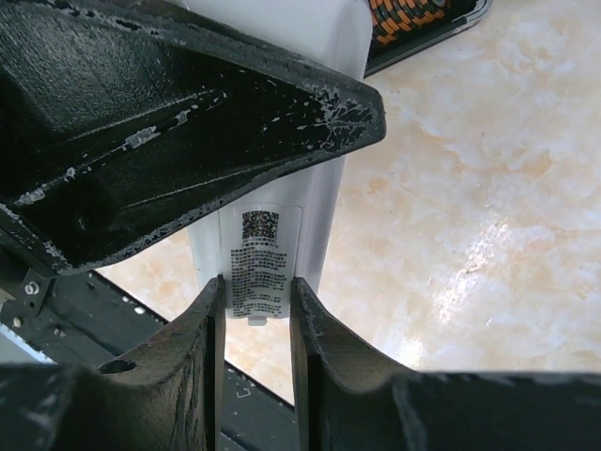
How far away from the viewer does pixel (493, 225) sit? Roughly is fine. about 313 mm
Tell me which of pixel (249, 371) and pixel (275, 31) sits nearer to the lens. pixel (275, 31)
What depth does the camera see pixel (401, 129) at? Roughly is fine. about 315 mm
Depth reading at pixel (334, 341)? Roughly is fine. about 88 mm
